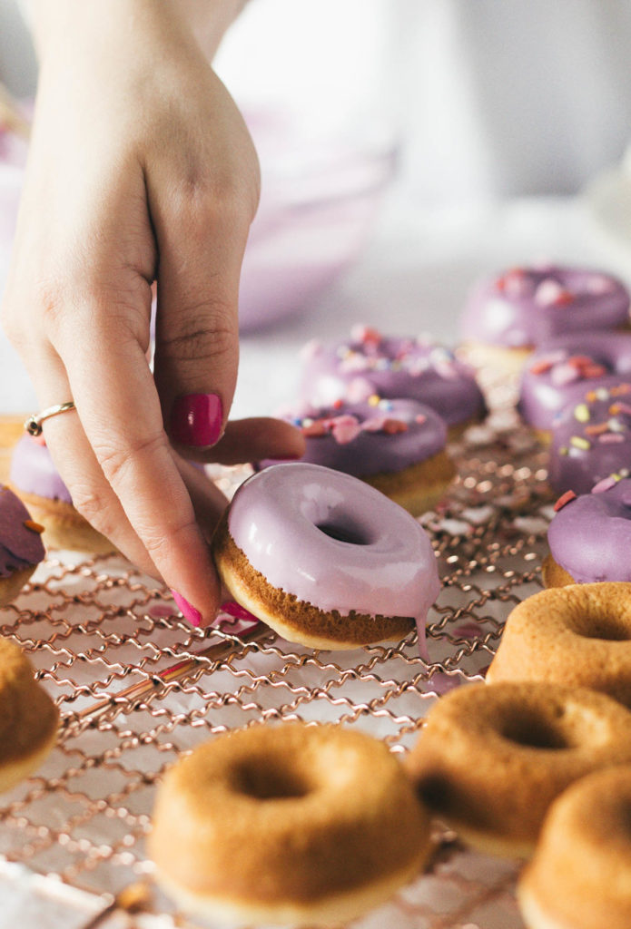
1. What's the grasp width for the donut at pixel [325, 558]? (Unit: cm) No need to be exact.
7 cm
